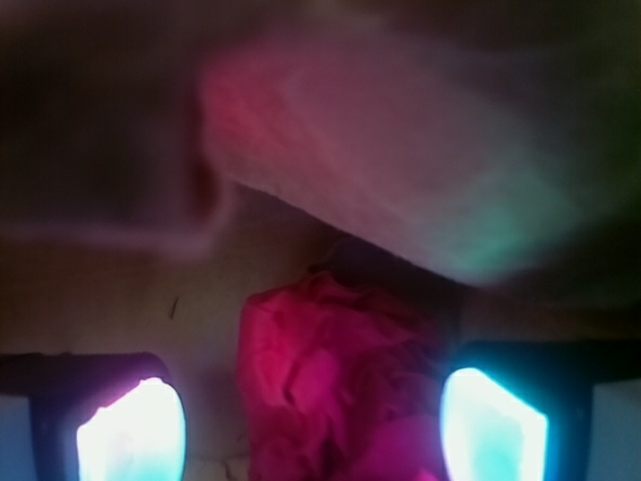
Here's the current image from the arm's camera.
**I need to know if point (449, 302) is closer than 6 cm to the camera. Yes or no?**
no

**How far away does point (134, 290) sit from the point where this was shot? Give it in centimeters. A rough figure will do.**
~10 cm

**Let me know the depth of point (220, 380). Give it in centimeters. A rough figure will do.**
~10 cm

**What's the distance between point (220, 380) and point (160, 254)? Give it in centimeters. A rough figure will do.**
~4 cm

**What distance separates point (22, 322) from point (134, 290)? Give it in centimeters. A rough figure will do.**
~3 cm

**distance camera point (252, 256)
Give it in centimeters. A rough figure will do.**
~11 cm

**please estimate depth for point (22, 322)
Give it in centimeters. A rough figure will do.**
~9 cm

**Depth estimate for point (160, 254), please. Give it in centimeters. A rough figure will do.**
~11 cm

